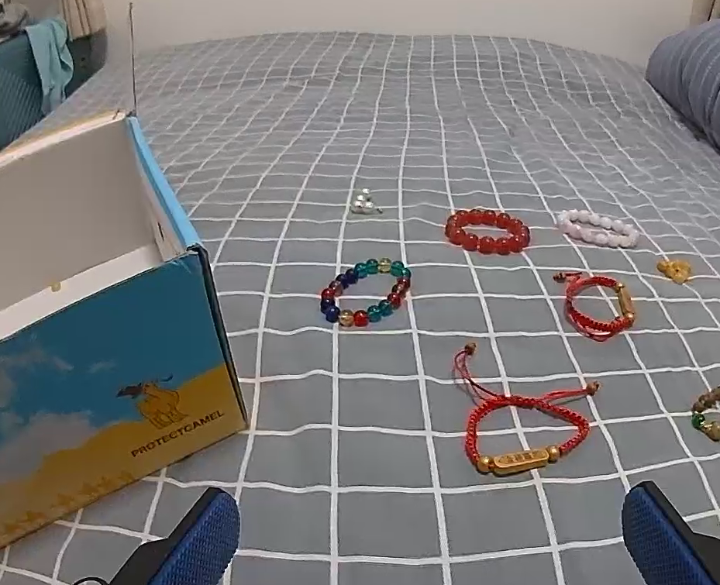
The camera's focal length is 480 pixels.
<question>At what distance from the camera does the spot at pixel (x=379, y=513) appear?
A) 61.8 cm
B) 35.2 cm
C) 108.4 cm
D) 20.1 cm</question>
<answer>D</answer>
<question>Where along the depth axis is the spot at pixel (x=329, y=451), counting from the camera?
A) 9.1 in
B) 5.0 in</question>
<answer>A</answer>
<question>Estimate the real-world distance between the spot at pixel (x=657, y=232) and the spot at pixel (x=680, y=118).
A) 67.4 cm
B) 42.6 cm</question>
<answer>A</answer>
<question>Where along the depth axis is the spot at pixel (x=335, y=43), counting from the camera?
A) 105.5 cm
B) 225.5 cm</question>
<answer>A</answer>
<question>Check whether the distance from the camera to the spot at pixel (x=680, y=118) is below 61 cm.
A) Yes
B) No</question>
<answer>B</answer>
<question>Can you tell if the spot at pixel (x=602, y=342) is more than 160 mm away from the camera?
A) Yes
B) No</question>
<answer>A</answer>
